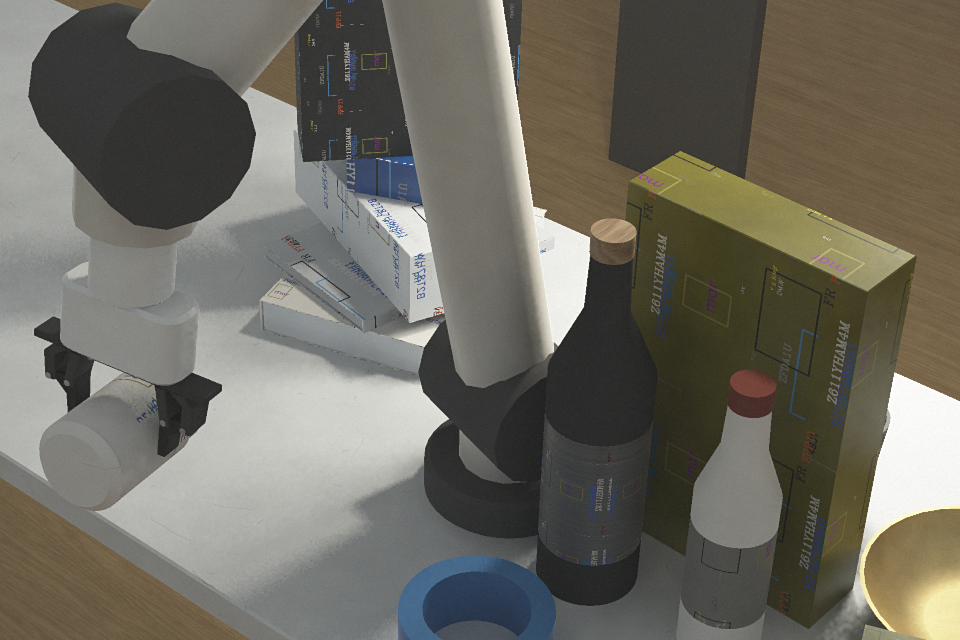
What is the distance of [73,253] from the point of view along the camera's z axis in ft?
5.688

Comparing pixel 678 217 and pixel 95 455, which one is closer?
pixel 95 455

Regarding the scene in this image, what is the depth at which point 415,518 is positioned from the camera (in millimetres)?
1446

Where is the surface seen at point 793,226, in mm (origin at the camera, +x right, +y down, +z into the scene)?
(208, -62, 1247)

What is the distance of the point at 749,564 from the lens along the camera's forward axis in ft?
4.156

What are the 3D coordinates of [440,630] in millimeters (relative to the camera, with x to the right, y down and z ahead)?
(-28, 223, 1348)

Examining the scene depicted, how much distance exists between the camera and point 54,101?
43.35 inches

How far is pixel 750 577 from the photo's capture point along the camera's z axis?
4.181ft

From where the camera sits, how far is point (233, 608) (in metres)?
1.370

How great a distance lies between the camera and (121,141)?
3.468ft

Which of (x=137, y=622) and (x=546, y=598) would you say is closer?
(x=546, y=598)

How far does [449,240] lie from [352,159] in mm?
334

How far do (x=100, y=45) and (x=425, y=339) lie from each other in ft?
1.800

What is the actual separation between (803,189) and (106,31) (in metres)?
2.429

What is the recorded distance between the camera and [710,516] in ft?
4.106

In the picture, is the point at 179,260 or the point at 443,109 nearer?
the point at 443,109

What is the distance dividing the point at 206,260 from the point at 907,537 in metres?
0.694
